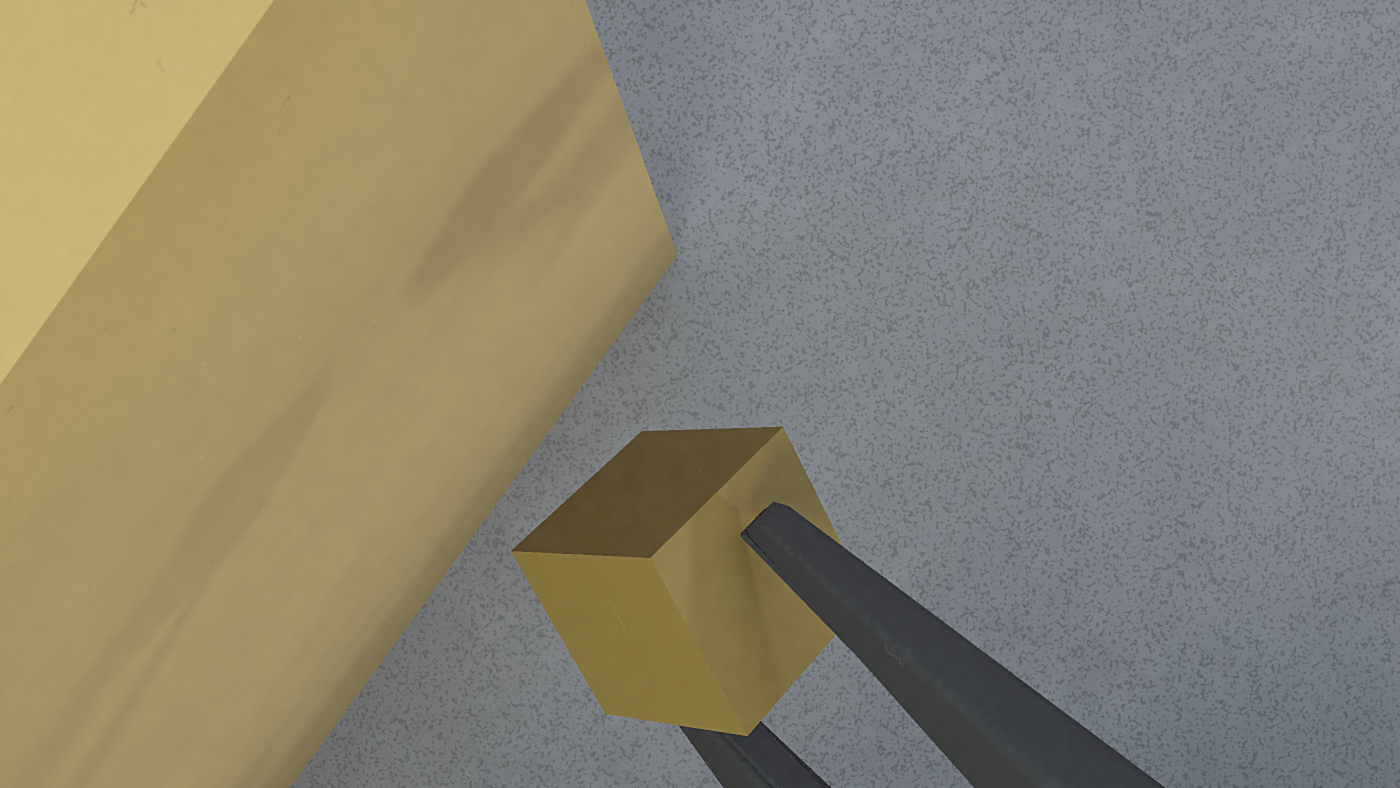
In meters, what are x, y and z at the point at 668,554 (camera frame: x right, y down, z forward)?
(-0.004, 0.021, 0.224)

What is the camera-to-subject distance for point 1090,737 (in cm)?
21.9

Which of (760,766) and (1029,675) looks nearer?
(760,766)

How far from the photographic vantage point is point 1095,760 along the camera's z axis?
21.7 centimetres

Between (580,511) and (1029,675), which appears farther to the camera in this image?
(1029,675)

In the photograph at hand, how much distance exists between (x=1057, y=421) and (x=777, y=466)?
1022 mm

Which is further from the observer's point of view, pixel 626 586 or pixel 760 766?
pixel 760 766

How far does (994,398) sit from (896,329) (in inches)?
3.36

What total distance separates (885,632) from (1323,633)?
43.69 inches

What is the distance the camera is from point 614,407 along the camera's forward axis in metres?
1.23

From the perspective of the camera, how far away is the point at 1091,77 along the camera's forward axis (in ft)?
4.00

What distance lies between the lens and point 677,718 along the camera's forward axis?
0.793ft

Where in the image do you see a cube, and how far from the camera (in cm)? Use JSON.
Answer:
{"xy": [680, 578], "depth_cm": 22.5}

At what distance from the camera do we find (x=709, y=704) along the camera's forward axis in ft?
0.77

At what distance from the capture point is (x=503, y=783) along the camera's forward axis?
124.2cm

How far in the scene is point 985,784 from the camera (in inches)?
8.72

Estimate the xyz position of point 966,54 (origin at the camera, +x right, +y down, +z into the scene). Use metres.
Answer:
(0.188, -0.239, 1.220)

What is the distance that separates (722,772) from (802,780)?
0.041 feet
